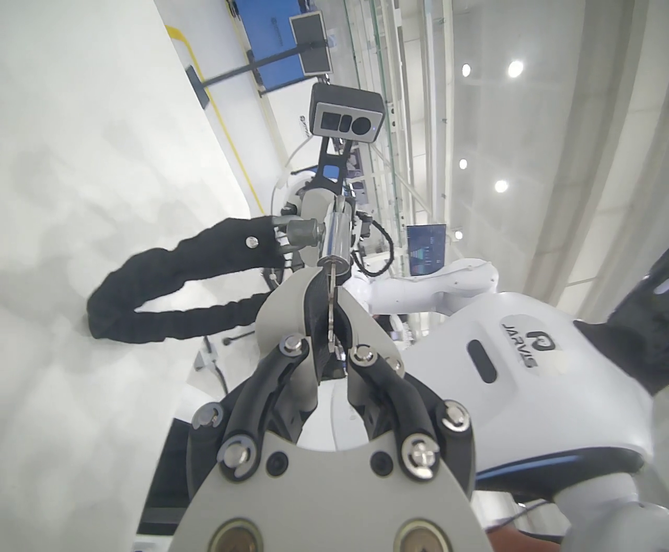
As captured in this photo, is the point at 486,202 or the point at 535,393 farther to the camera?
the point at 486,202

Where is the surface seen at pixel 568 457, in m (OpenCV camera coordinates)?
(0.275, 0.197, 0.257)

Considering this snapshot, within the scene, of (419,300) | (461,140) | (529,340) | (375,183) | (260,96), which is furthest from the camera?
(375,183)

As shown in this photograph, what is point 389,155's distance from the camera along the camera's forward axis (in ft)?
13.964

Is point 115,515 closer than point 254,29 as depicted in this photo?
Yes

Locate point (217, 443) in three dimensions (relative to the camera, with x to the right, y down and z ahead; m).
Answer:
(-0.031, 0.044, 0.067)

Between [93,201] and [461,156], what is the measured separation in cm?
458.4

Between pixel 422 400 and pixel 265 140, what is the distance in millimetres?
3903

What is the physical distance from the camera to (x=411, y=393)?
0.074 m

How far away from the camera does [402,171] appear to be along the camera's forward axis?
14.174 feet

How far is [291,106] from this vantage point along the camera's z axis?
323.0 cm

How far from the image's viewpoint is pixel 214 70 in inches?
85.97

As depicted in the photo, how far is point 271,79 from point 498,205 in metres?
3.436

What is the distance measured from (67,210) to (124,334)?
0.422ft

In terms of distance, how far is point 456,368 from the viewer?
36.8cm

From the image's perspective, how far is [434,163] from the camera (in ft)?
12.383

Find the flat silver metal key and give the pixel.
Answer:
[333, 285]

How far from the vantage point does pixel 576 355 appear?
0.299 metres
